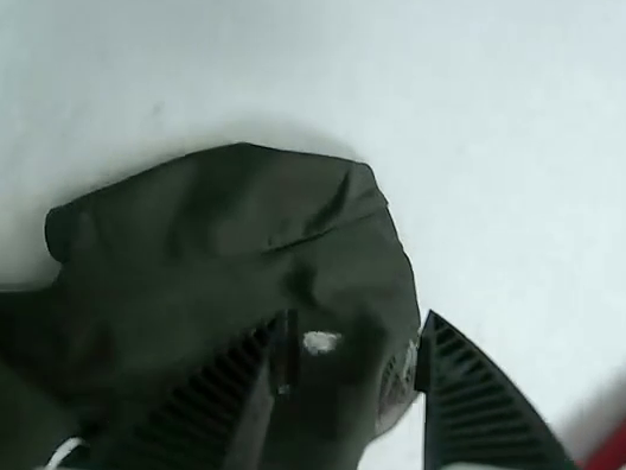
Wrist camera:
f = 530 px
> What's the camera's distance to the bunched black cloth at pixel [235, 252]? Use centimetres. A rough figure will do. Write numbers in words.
Twenty-one centimetres.
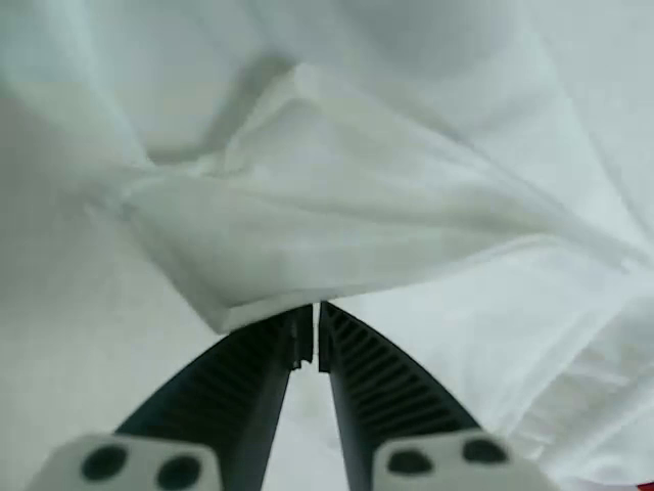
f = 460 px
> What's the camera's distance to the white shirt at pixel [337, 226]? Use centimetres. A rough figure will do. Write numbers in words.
Thirteen centimetres.
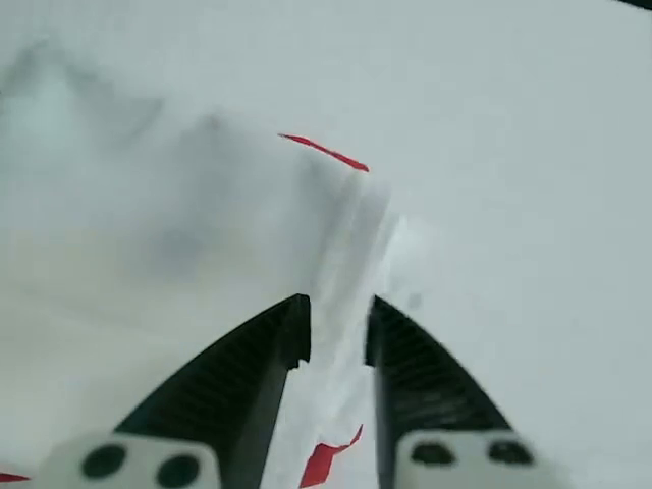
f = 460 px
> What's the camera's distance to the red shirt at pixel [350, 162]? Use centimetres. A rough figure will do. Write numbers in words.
Twenty-four centimetres.
